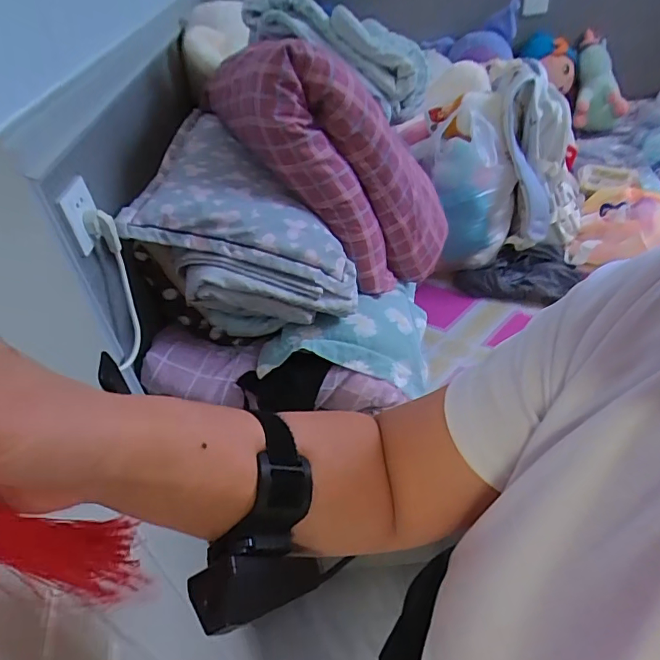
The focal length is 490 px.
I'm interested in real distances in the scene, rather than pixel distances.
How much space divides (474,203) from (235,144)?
0.542 metres

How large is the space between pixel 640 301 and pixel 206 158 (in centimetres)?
82.0

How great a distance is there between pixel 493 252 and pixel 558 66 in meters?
0.902

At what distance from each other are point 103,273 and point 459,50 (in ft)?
4.958

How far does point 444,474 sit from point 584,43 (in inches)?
76.75

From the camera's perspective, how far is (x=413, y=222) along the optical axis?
95.6 cm

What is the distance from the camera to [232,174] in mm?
864

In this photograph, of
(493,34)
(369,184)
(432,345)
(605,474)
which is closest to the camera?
(605,474)

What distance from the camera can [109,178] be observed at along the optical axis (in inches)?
46.76

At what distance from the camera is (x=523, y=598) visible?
0.227 m

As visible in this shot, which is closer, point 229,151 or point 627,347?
point 627,347

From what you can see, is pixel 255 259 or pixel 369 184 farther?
pixel 369 184

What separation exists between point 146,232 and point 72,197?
0.412ft

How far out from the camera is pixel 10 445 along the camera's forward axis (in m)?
0.163

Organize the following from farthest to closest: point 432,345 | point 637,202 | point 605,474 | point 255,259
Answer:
point 637,202, point 432,345, point 255,259, point 605,474

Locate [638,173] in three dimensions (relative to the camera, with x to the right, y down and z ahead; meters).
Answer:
(0.856, -0.436, 1.364)

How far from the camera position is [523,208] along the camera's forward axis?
3.958 feet

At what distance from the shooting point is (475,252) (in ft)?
3.990

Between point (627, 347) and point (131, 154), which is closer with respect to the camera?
point (627, 347)

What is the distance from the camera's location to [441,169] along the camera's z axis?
1.093m

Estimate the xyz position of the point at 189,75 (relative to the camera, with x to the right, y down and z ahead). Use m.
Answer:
(-0.314, -0.569, 1.098)

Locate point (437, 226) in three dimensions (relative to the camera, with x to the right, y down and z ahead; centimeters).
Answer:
(22.9, -22.1, 104.6)

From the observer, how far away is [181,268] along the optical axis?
0.808m
